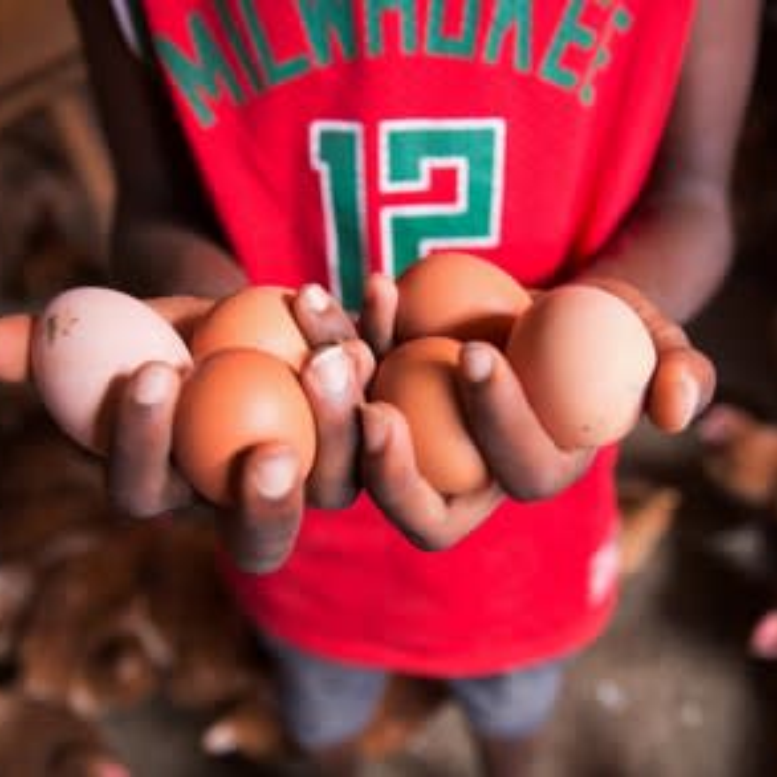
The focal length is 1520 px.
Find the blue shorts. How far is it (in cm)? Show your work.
Position in the image: (359, 693)
Edge pixels: (279, 693), (555, 698)
Apparent size = √((555 − 279)² + (698 − 693)²) = 276 px
True size ≈ 25.3 cm
Depth = focal length × true size / apparent size = 1520 × 25.3 / 276 = 139.3 cm
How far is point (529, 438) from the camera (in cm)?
83.7
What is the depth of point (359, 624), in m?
1.26
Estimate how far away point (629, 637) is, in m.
1.86
